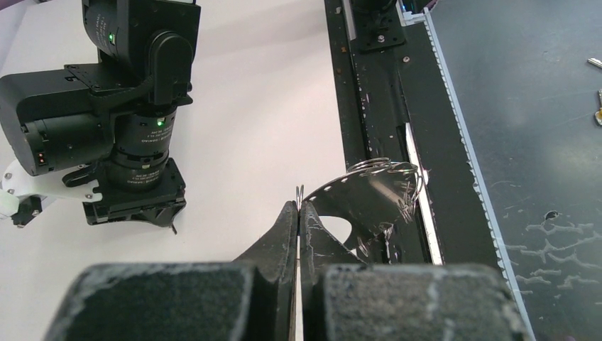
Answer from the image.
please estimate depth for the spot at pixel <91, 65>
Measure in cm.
24.3

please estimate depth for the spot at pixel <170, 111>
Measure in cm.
27.0

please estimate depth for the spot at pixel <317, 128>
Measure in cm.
45.0

